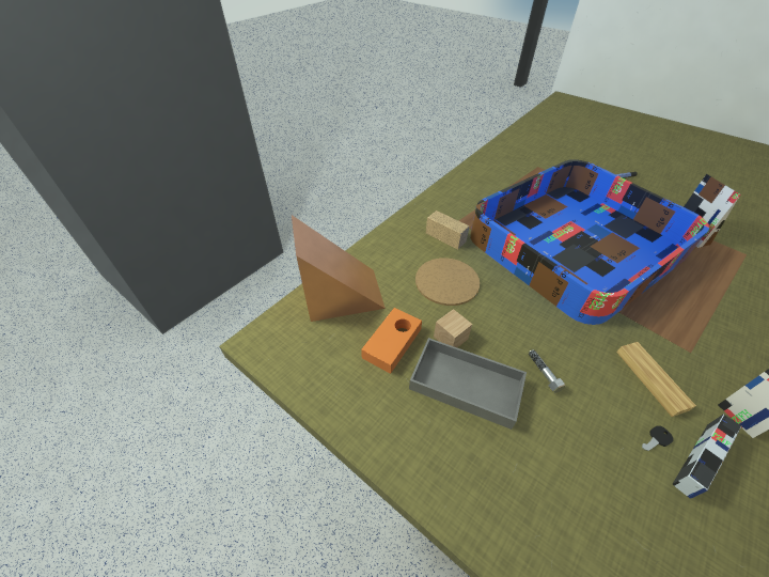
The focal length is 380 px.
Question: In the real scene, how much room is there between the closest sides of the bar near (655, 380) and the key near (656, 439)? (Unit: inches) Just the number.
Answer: 0.8

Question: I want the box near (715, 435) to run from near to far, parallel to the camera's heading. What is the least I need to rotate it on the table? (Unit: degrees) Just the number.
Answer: 49

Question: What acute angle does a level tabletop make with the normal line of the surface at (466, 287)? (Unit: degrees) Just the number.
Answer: 90

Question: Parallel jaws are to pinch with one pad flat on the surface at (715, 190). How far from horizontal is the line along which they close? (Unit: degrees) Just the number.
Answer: 0

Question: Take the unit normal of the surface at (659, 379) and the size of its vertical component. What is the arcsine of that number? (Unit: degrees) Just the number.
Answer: 89

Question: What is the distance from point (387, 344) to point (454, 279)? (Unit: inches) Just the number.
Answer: 6.3

